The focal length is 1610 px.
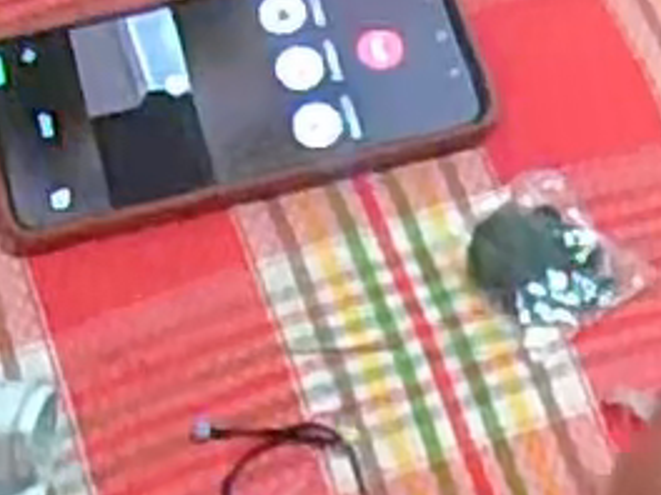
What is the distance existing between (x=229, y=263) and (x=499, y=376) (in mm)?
93

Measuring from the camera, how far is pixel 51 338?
507mm

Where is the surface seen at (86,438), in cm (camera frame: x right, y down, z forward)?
(-7.4, 5.8, 49.1)

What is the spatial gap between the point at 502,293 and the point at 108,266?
125 mm

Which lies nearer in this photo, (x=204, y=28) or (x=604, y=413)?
(x=604, y=413)

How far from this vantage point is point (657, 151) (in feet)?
1.78

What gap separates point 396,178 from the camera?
1.725ft

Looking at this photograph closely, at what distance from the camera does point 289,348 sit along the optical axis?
496mm

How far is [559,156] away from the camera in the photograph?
532 millimetres

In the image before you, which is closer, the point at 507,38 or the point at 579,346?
the point at 579,346

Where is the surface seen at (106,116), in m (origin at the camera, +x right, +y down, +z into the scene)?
(-0.074, -0.043, 0.530)

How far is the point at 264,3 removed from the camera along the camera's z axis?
547 millimetres

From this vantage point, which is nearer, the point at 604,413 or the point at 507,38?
the point at 604,413

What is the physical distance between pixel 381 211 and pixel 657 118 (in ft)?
0.35

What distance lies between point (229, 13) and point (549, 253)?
0.14 meters

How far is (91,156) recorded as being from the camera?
526 millimetres

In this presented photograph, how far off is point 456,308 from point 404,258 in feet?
0.08

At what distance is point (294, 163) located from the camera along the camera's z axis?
0.53 metres

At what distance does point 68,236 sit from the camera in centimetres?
52.0

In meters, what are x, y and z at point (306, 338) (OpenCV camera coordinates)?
(-0.007, 0.028, 0.498)

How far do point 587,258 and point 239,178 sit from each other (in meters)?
0.12
